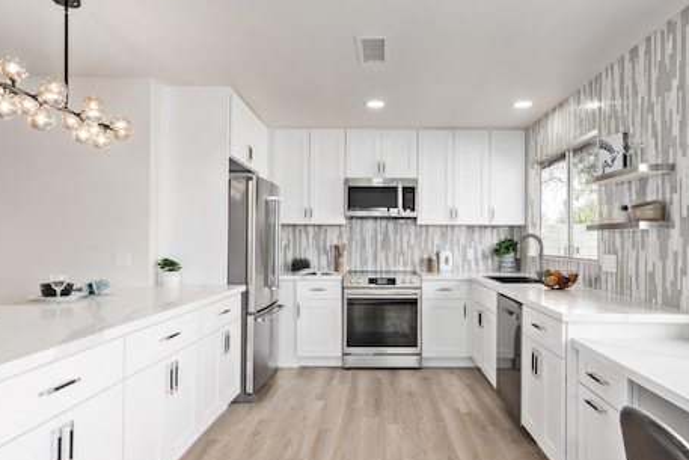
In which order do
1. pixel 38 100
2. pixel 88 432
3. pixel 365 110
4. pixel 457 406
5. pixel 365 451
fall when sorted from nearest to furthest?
pixel 88 432, pixel 38 100, pixel 365 451, pixel 457 406, pixel 365 110

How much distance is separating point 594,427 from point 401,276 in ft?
9.11

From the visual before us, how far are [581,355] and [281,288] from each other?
303 cm

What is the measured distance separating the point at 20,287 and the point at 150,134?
1.41 m

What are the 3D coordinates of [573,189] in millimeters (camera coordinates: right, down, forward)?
(1923, -341, 3859)

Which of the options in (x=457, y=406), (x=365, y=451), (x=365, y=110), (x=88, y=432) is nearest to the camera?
(x=88, y=432)

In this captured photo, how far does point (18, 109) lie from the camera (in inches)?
84.5

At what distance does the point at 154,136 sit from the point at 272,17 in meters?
1.49

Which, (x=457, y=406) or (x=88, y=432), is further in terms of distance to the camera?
(x=457, y=406)

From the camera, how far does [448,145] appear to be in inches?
192

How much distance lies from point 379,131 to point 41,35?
2950 millimetres

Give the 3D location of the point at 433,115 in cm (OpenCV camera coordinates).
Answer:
(83, -106, 433)

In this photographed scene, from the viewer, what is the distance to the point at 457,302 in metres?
4.57

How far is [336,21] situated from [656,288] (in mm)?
2209

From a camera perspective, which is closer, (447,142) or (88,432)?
(88,432)

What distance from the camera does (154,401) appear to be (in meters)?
2.32

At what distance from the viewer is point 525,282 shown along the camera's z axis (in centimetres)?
414

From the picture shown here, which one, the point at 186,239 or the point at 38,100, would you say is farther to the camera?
the point at 186,239

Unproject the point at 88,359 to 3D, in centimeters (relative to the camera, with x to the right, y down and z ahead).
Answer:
(-92, 47, 179)

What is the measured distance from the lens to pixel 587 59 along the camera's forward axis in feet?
9.54

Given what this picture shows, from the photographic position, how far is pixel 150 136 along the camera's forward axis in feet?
11.3

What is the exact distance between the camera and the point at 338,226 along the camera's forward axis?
5.23 meters

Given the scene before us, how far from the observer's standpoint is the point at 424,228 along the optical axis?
16.9 ft
